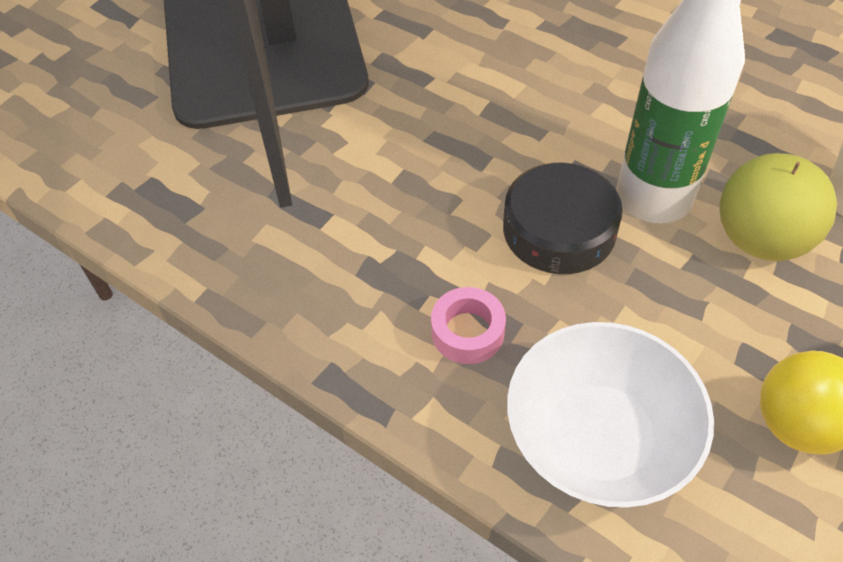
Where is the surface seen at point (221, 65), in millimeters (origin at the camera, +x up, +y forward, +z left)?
(190, 747, 176)

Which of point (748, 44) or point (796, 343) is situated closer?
point (796, 343)

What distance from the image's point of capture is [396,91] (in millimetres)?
736

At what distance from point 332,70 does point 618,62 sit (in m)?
0.25

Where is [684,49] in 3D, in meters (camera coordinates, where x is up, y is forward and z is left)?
(0.143, 0.524, -0.162)

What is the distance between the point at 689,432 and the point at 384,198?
0.29m

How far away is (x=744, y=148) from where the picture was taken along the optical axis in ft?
2.25

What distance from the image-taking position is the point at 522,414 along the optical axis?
0.53m

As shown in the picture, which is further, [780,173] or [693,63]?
[780,173]

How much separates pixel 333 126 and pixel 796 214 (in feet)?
1.20

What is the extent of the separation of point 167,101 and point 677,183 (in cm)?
43.4

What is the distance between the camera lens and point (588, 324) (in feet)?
1.81

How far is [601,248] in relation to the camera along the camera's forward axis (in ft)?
1.97

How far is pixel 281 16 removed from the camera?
739mm

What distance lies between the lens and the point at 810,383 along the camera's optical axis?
49.6 cm

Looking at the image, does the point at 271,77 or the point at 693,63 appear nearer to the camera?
the point at 693,63

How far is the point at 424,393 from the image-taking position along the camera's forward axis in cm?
56.7
